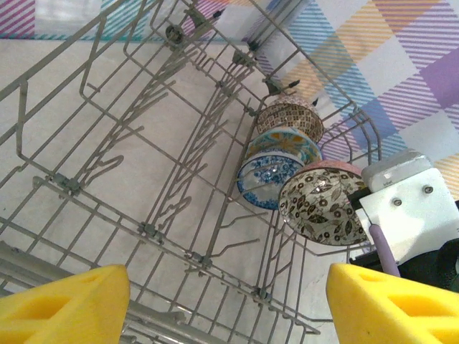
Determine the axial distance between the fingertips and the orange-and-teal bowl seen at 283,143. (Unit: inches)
13.3 inches.
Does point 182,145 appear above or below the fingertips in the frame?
Above.
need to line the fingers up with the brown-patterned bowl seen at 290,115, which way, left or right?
Right.
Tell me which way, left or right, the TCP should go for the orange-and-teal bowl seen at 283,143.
Right.
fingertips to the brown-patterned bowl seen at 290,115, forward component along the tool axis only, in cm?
39.3 centimetres.
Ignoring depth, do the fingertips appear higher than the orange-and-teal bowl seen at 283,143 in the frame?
No.
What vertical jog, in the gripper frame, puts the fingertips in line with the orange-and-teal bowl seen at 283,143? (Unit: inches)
3.0 inches down.
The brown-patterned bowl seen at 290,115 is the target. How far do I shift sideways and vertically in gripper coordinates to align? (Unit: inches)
4.3 inches to the right, 1.9 inches down.
